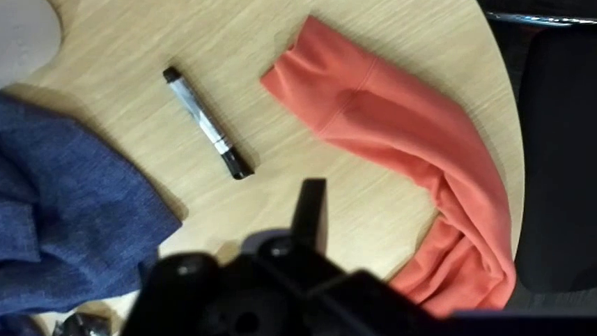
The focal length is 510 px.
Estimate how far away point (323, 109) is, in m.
0.500
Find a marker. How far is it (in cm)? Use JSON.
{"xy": [240, 171], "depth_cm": 53.3}
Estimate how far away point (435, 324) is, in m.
0.085
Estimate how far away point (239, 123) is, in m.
0.527
